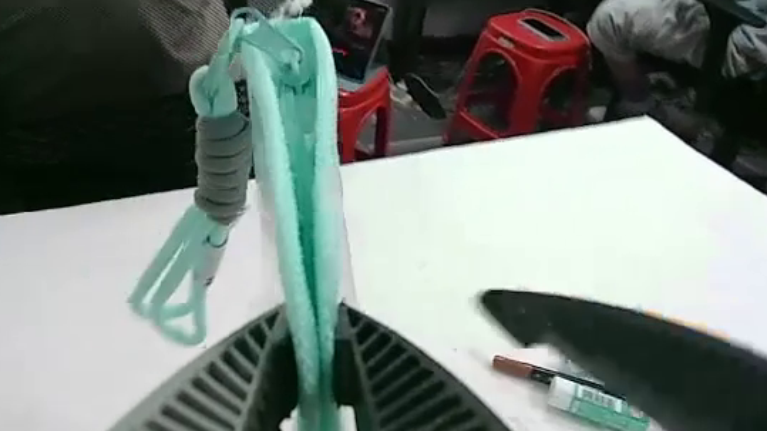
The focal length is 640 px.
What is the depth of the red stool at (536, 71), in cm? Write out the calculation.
Actual span ≈ 37.3 cm
Edges: (463, 78), (588, 67)
Span in pixels = √((588 − 463)² + (78 − 67)²) = 125 px
Distance = focal length × actual span / span in pixels = 640 × 37.3 / 125 = 191.0 cm
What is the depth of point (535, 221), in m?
0.600
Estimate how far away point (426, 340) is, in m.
0.465
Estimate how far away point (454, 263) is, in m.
0.539
